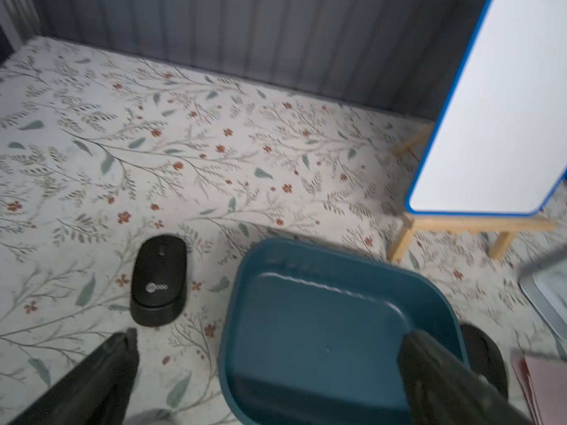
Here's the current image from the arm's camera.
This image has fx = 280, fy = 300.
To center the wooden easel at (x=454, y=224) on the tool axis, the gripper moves 24.1 centimetres right and 11.2 centimetres down.
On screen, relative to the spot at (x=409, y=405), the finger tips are higher.
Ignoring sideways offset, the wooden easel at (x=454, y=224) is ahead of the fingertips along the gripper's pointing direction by 23.4 centimetres.
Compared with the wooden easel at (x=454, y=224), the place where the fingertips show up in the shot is lower.
